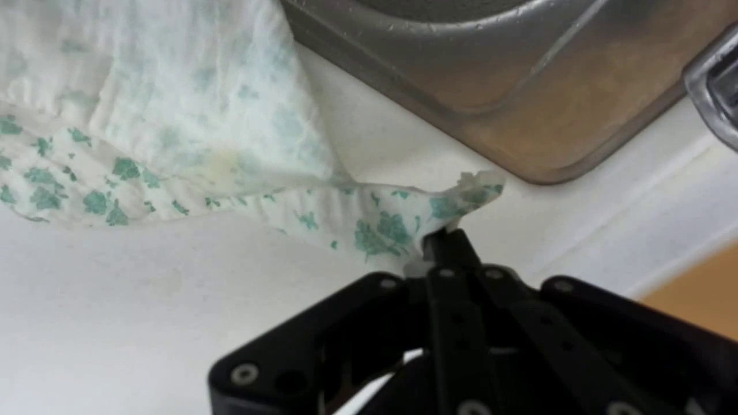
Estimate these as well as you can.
Query: Say the depth of the surface at [176, 125]. Say it as you would aloud.
Result: Twenty-two centimetres
Query: Say the depth of the surface at [655, 153]. Say it as you would aloud.
Result: Twenty-nine centimetres
Query: Say the depth of the surface at [662, 314]. Say it as you would aloud.
Result: Eleven centimetres
Query: Say the depth of the surface at [595, 89]. Say it as you would aloud.
Result: Twenty-five centimetres
Query: Say the depth of the surface at [40, 343]. Say it as you would aloud.
Result: Thirty-five centimetres
Query: Say the depth of the surface at [131, 70]. Say it as you would aloud.
Result: Twenty-one centimetres
Query: Camera distance of the surface at [550, 324]? Say it as you would aloud.
Result: Ten centimetres
